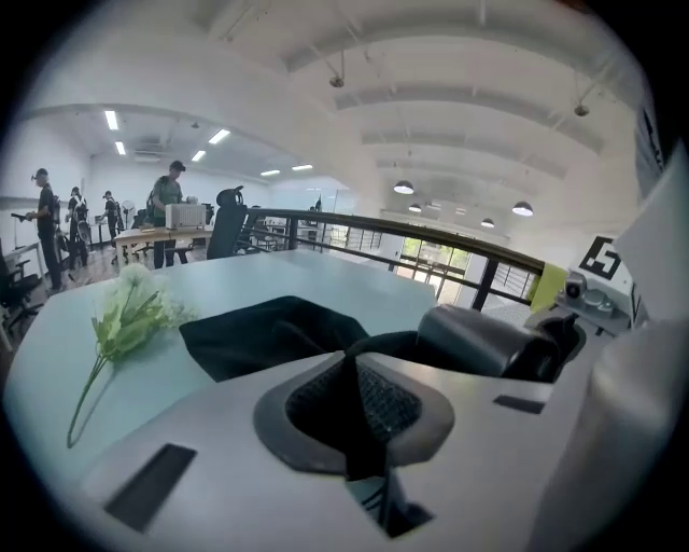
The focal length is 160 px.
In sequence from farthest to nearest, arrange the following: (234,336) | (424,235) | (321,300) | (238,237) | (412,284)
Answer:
(238,237) > (424,235) > (412,284) > (321,300) > (234,336)

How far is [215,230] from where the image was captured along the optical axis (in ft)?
3.664

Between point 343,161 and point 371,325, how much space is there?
447.3cm

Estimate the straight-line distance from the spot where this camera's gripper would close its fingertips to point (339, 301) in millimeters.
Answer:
311

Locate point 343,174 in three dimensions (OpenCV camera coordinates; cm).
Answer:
(-2.6, -260.2, 382.5)

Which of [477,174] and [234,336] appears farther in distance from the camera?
[477,174]

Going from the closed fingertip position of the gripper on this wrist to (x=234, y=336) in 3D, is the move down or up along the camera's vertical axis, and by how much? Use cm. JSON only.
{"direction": "down", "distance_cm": 4.4}

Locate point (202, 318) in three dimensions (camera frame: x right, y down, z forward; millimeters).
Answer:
(-249, 78, 226)

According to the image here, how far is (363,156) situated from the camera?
425.2 centimetres

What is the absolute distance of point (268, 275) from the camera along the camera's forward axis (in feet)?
1.652

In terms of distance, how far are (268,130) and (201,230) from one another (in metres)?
1.841

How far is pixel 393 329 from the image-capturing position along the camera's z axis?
32.9cm

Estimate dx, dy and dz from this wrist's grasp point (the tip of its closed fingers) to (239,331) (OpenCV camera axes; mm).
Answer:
(-178, 39, 117)

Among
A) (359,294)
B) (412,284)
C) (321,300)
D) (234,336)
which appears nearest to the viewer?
(234,336)

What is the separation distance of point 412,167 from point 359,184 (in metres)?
1.907

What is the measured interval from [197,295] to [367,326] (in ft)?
1.296

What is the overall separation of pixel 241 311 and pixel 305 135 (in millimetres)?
3516

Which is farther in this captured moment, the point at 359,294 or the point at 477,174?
the point at 477,174

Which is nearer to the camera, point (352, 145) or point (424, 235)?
point (424, 235)

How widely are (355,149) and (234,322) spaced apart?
5.083 meters

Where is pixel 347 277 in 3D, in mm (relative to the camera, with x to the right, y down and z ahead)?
(8, 13, 621)

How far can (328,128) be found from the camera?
2851 millimetres

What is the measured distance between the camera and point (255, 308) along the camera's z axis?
0.302 m

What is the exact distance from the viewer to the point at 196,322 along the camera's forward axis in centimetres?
21.0

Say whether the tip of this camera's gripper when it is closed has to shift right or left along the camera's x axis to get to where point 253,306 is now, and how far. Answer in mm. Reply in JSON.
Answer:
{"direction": "left", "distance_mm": 200}

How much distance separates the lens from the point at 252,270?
0.518 meters

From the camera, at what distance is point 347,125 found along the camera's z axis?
3.248m
